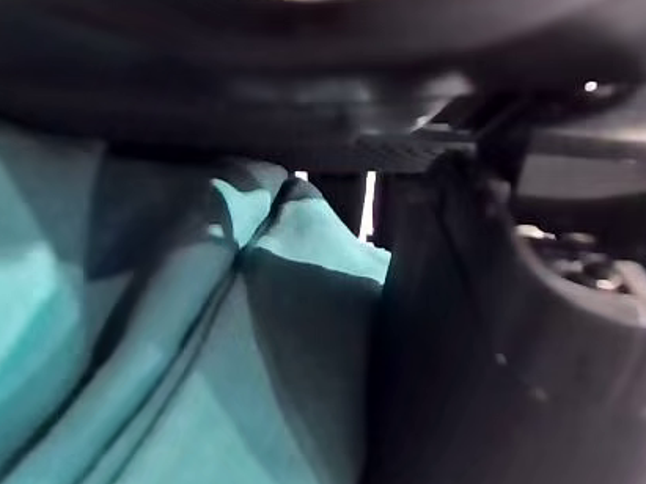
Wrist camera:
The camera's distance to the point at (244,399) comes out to 63 mm.
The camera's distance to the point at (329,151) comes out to 82 mm.
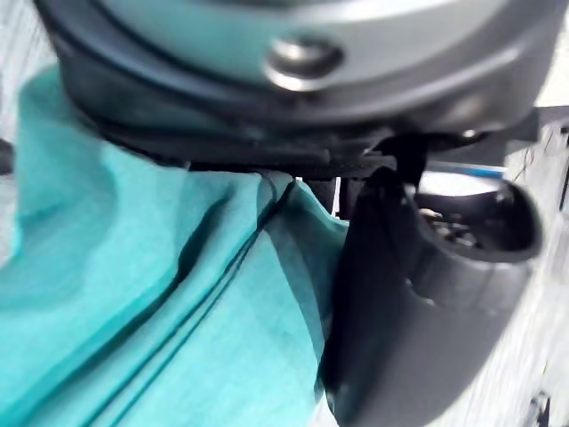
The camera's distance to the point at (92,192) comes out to 58 mm.
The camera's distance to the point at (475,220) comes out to 59 mm.
